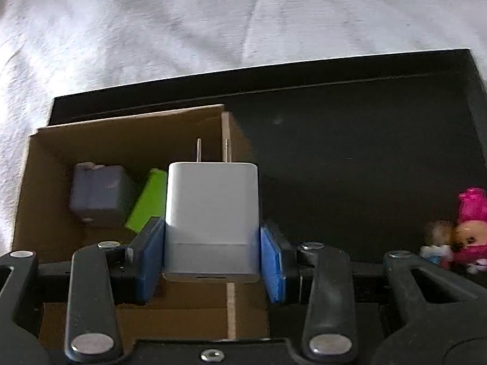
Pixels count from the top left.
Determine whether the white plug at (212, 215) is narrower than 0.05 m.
yep
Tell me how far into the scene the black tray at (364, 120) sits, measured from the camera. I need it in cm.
33.0 cm
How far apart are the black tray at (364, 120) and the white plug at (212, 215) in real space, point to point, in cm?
24.5 cm
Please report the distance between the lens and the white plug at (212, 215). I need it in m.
0.125 m
